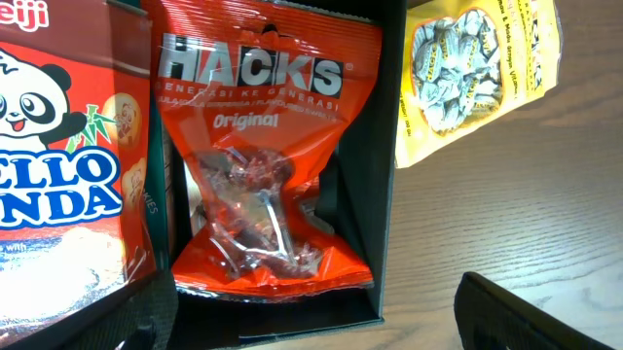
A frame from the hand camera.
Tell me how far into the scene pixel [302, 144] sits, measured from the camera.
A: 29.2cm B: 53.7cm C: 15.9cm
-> C: 15.9cm
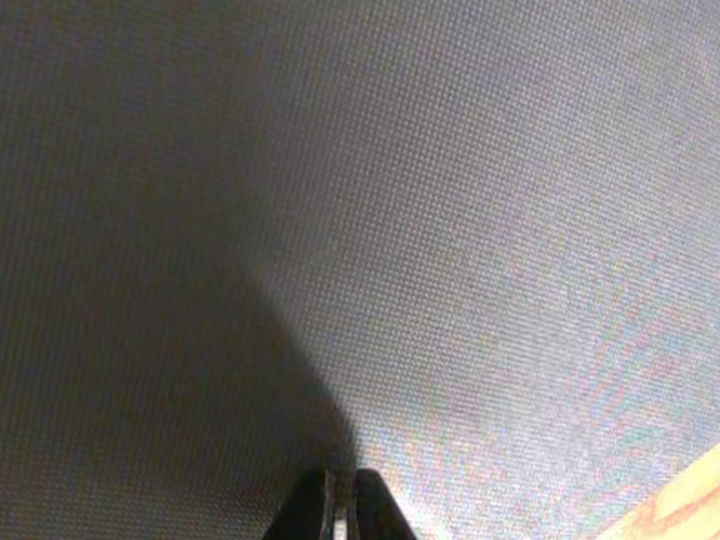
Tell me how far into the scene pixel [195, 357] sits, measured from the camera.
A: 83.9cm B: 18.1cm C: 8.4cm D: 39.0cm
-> C: 8.4cm
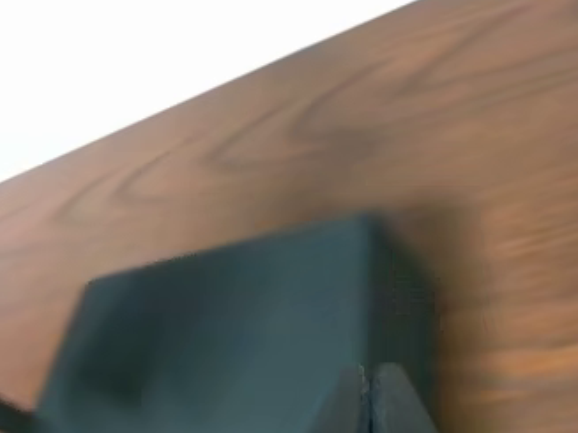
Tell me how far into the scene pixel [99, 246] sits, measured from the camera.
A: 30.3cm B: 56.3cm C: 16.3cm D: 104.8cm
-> B: 56.3cm
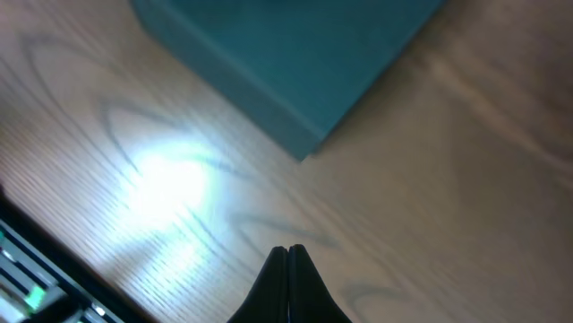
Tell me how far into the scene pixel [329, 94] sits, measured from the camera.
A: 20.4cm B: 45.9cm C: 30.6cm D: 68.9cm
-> A: 20.4cm
